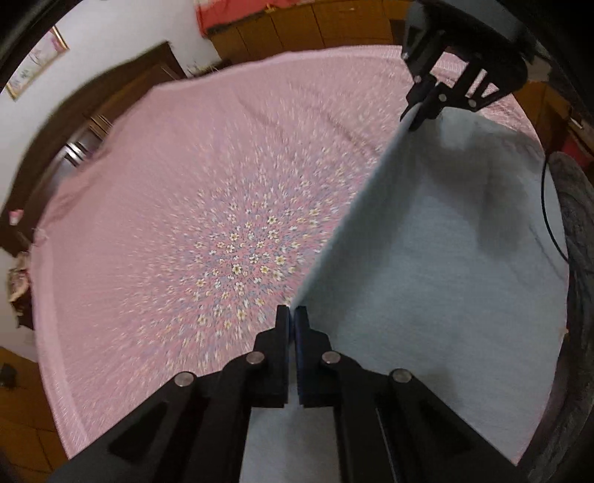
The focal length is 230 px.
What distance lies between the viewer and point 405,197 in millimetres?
227

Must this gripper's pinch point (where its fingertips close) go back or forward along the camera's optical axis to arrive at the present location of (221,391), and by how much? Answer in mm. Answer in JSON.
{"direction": "back", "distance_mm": 66}

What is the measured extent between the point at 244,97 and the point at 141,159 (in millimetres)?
378

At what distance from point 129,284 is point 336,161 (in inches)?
14.89

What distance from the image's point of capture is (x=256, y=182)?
1.072 ft

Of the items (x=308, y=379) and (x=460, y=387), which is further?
(x=460, y=387)

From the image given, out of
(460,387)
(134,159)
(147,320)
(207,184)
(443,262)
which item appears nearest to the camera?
(460,387)

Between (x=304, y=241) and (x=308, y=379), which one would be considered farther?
(x=304, y=241)

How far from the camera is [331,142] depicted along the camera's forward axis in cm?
32.2

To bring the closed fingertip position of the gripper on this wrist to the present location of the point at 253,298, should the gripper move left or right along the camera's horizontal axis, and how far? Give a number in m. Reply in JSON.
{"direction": "left", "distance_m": 0.035}

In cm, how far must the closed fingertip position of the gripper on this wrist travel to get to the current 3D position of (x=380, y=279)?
11.5

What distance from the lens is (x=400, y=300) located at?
19.2cm

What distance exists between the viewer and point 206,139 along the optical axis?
0.465 metres

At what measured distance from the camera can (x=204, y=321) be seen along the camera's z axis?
241 millimetres

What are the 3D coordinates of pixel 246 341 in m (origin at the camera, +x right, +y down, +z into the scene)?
(-0.041, 0.089, 0.217)

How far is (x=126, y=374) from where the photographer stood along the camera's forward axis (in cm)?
23.2

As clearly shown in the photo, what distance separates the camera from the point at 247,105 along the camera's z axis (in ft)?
1.636

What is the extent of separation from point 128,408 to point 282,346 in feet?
0.993

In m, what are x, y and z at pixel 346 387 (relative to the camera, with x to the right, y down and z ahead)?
(0.020, 0.044, 0.065)

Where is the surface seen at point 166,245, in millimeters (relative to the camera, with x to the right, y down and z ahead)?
(-190, -13, 324)

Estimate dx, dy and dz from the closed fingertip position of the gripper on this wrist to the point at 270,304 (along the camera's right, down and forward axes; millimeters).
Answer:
(-17, 18, 99)

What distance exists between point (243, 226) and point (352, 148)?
0.196 m

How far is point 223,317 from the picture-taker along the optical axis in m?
0.237

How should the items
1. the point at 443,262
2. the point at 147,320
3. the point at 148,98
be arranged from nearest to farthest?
the point at 443,262, the point at 147,320, the point at 148,98

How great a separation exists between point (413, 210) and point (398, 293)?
0.098 metres

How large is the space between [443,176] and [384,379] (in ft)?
0.894

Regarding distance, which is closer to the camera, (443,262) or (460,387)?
(460,387)
